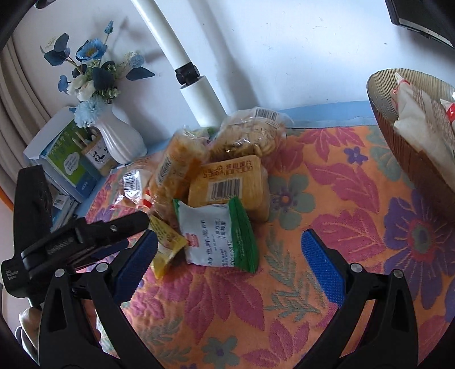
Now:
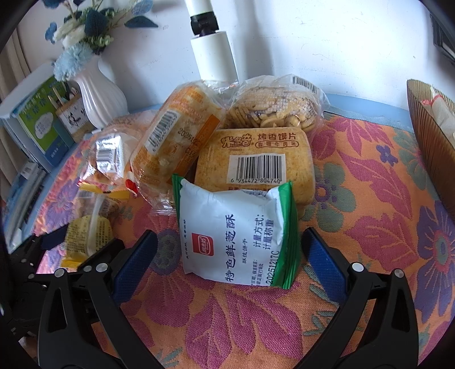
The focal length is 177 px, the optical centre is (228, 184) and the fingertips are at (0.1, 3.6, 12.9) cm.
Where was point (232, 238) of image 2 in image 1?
[206, 234]
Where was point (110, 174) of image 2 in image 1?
[134, 198]
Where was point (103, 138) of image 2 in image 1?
[127, 174]
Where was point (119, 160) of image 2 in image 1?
[139, 188]
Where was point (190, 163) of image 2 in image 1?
[184, 190]
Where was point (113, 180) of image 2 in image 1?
[137, 203]
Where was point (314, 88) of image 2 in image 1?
[274, 115]
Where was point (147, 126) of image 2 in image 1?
[157, 164]
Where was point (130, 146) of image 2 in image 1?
[146, 177]
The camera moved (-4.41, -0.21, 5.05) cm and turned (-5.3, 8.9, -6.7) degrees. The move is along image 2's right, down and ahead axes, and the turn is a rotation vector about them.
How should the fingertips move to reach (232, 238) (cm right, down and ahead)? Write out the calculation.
Match in image 1: (206, 234)
Lens distortion: small
With the camera's turn undone = (206, 234) rotated by (5.3, -8.9, 6.7) degrees = (173, 214)
Parallax in x = 173 - 232 = -59 px
Pixels from centre = 173 - 228 = -55 px
Depth = (focal length * move right - pixels from centre * move ahead) / parallax = (177 * (-4.41) - (-55) * 5.05) / (-59) = (-780.57 - (-277.75)) / (-59) = -502.82 / (-59) = 8.5 cm
Right of the camera = (x - centre x) * depth / focal length = (232 - 228) * 8.5 / 177 = 0.2 cm
Down from the camera = (y - centre y) * depth / focal length = (238 - 184) * 8.5 / 177 = 2.6 cm
Offset = (right, down, depth) - fingertips = (0.2, 2.6, 8.5) - (0.1, 3.6, 12.9) = (0.1, -1.0, -4.4) cm
Between the fingers? no
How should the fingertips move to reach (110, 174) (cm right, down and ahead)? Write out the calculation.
Match in image 1: (134, 198)
Lens distortion: too large to triangulate
Estimated depth: about 14.6 cm
Right of the camera: about -11.7 cm
Down from the camera: about -1.0 cm
Offset = (right, down, depth) - fingertips = (-11.7, -1.0, 14.6) - (0.1, 3.6, 12.9) = (-11.8, -4.6, 1.7) cm
Between the fingers? no
